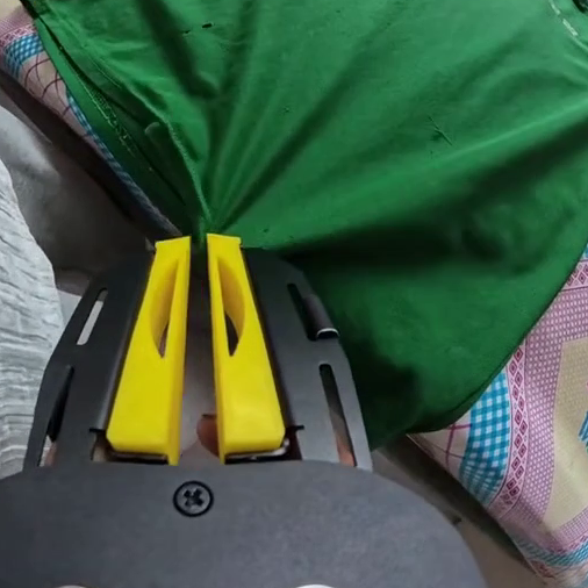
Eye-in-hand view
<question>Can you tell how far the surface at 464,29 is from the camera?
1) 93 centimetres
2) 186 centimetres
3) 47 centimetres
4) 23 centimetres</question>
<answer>4)</answer>
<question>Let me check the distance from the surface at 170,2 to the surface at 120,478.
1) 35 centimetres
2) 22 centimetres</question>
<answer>1)</answer>
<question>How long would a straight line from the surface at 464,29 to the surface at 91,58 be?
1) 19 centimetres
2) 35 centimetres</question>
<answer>2)</answer>
